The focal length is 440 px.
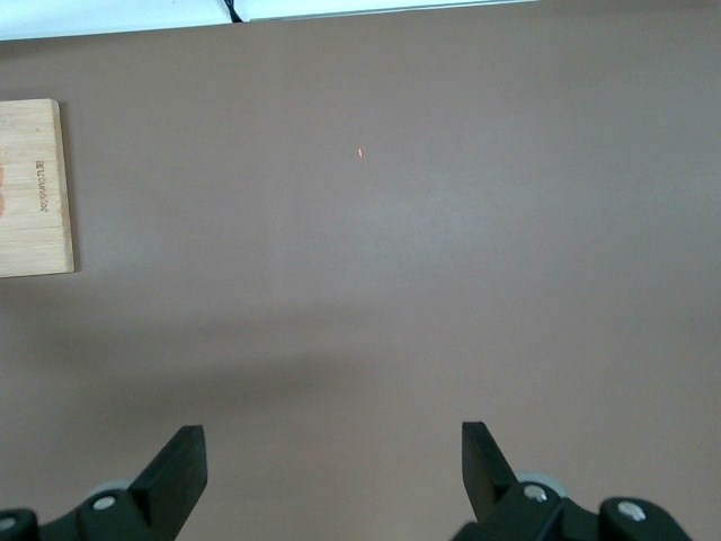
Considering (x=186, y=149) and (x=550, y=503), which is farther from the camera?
(x=186, y=149)

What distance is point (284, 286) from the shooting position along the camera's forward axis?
617 mm

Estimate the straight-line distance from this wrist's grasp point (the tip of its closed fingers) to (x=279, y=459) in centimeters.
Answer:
52.0

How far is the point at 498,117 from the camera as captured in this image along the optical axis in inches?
24.03

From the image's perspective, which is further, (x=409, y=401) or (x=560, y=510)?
(x=409, y=401)

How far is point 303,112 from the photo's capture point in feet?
1.995

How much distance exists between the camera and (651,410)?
62.8cm

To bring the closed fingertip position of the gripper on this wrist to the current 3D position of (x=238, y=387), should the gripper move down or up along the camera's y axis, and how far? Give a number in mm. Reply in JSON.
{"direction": "down", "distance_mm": 104}

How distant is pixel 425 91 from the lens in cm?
60.8

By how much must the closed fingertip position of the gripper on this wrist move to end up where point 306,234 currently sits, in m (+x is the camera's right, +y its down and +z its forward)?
(-0.068, -0.112, 0.451)

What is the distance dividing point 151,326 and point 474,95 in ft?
1.843

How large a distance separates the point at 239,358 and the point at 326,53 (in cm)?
44.7

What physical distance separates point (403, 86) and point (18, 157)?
1.766ft

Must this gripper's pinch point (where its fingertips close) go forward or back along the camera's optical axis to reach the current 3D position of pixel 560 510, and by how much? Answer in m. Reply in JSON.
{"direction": "back", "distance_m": 0.064}

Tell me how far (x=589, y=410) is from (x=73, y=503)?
75.8 cm

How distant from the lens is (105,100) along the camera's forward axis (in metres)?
0.605

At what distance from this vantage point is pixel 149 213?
0.612 meters

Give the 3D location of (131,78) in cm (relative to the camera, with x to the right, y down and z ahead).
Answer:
(-32.5, -27.2, 60.5)

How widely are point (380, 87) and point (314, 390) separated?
0.438 m

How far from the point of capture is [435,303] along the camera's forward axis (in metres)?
0.620

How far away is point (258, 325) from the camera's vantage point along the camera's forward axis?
2.030ft

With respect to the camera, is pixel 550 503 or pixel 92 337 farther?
pixel 92 337

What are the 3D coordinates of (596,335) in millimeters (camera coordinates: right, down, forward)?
(335, 91, 623)

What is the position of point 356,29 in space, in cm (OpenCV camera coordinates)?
(-0.9, -33.8, 60.4)

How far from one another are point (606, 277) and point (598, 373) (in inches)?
5.46
